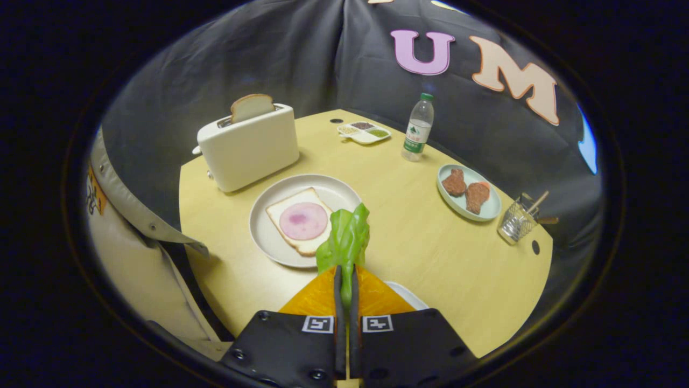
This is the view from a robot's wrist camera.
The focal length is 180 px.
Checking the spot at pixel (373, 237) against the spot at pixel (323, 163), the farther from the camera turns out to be the spot at pixel (323, 163).
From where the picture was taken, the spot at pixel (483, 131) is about 448 mm away.
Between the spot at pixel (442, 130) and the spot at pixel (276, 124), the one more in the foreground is the spot at pixel (276, 124).
